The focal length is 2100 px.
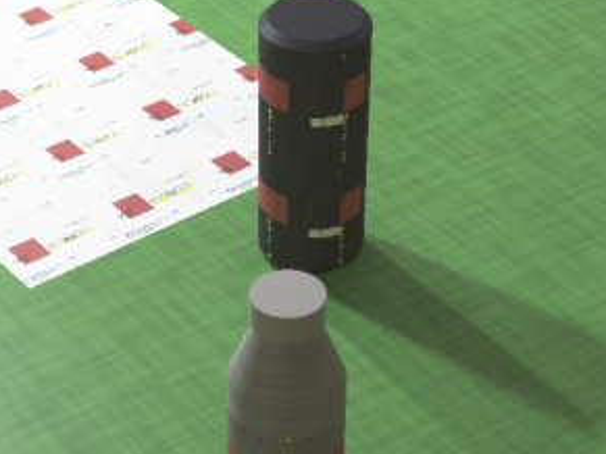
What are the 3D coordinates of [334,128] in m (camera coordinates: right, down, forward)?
(0.014, -0.046, 0.991)

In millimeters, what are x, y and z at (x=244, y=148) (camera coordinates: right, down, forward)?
(-31, -42, 1132)

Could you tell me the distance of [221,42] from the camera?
121.9cm

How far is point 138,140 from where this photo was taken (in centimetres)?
113.7

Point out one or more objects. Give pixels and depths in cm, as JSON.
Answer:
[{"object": "can", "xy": [313, 130], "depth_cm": 98.9}]

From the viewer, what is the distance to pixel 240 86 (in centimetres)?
118.1

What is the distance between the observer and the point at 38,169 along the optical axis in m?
1.114

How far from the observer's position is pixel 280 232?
103.1 cm

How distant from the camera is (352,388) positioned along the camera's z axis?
976 millimetres

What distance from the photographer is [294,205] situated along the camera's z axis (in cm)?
101.7

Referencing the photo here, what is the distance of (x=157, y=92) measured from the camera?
1176 millimetres
